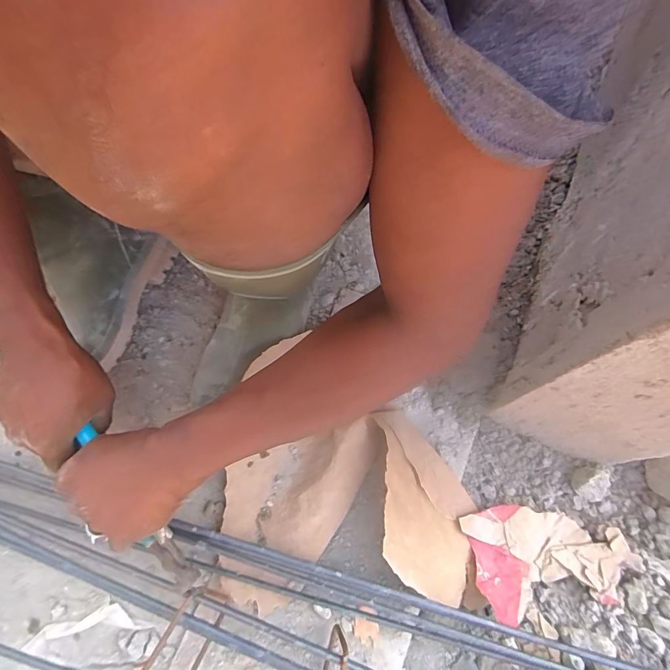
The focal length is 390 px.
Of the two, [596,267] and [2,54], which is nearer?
[2,54]

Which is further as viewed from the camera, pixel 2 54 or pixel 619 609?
pixel 619 609

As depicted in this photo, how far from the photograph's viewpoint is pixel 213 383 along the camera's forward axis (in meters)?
0.432

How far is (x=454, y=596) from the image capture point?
1.250 ft

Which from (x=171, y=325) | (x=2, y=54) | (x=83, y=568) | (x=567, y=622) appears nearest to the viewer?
(x=2, y=54)

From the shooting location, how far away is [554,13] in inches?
4.44

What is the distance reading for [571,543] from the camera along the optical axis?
406mm

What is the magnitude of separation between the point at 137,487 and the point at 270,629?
0.167m

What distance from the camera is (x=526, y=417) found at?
405mm

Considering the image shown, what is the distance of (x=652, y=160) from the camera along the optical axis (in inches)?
11.33

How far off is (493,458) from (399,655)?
222mm

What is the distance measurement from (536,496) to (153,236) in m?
0.549

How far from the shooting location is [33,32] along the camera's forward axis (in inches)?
2.63

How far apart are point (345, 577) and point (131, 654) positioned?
0.744ft

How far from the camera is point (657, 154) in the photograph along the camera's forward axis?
0.285 m

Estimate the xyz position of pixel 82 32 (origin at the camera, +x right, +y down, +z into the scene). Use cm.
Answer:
(-4.3, -5.2, 6.6)

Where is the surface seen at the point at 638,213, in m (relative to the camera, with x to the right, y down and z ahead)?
(0.222, -0.089, 0.282)

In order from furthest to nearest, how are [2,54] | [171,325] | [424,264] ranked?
[171,325], [424,264], [2,54]

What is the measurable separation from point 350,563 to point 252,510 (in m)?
0.119

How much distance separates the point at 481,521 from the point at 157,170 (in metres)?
0.442

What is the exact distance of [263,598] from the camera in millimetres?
389

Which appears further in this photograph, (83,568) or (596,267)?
(83,568)

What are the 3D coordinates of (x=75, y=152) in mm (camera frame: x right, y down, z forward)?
(-56, -40, 83)
